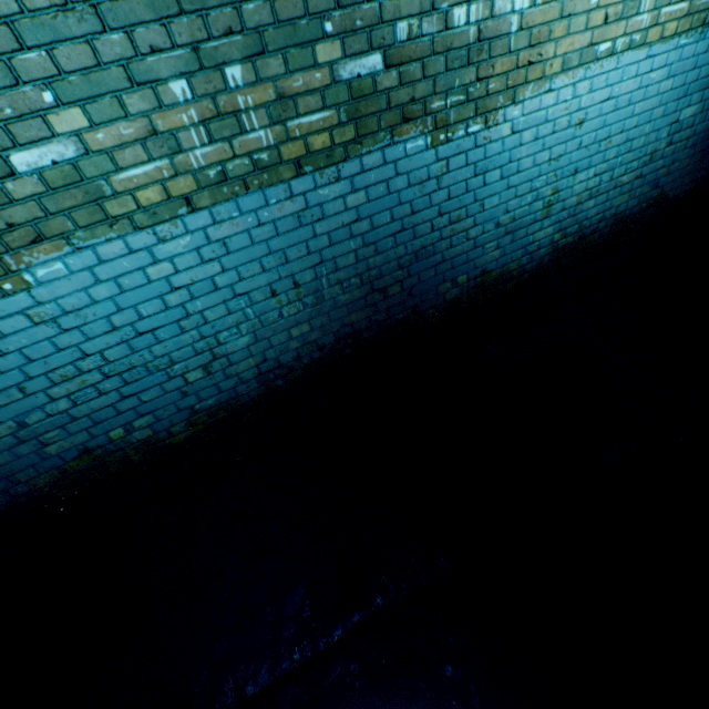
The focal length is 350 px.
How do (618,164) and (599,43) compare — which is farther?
(618,164)

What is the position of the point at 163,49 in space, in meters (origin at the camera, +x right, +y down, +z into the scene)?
(-0.83, -1.33, 1.54)

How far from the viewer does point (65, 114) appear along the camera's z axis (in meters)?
1.53

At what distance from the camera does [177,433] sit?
8.68 ft

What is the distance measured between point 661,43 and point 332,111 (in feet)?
8.75

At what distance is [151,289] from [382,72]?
179cm

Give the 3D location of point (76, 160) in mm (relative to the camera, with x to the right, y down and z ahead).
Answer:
(-1278, -895, 1633)

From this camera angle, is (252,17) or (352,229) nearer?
(252,17)

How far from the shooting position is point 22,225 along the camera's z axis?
5.51 feet

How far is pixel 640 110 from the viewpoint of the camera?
9.45ft

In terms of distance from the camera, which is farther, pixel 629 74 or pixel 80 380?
pixel 629 74

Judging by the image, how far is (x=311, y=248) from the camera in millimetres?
2338

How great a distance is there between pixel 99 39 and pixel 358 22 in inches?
46.4

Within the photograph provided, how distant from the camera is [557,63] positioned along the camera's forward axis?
237cm

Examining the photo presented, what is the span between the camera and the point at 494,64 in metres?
2.20

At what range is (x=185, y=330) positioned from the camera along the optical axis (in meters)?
2.27

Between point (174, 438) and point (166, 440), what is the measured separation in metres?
0.05

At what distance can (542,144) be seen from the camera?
105 inches

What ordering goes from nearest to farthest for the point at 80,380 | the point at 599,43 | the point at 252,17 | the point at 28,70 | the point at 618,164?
the point at 28,70, the point at 252,17, the point at 80,380, the point at 599,43, the point at 618,164

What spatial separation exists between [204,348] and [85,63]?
1.49 metres

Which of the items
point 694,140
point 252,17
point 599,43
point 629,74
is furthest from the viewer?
point 694,140

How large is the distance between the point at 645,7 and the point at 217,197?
3.15 m

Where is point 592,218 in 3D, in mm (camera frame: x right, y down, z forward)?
(2219, -1267, 3311)
